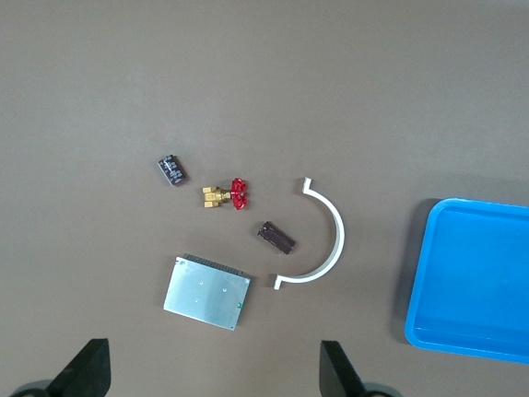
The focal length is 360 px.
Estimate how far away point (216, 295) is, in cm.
61.1
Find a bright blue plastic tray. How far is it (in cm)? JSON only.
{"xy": [468, 309], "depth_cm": 62.4}
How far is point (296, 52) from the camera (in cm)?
57.9
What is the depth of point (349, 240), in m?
0.621
